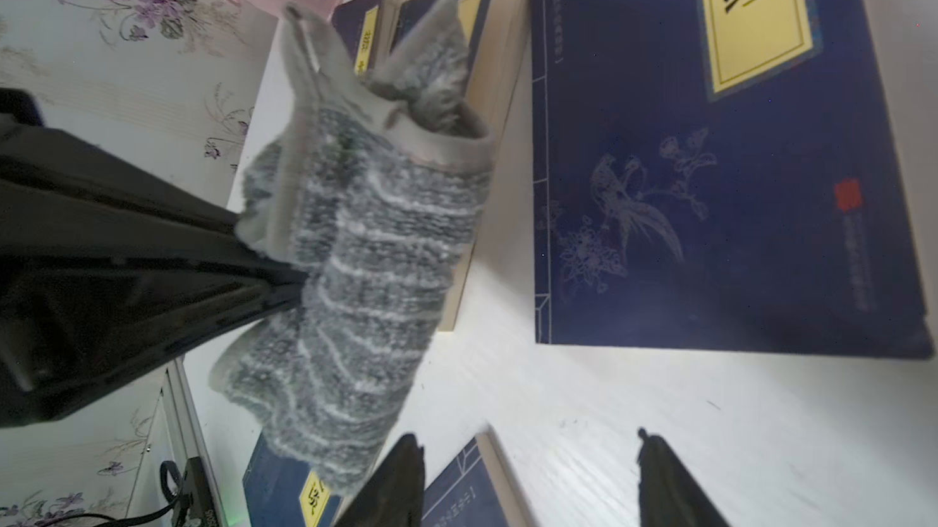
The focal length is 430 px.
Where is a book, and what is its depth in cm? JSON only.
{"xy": [700, 169], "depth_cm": 14.3}
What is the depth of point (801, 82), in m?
0.125
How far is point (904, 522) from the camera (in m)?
0.111
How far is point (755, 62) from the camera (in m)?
0.134
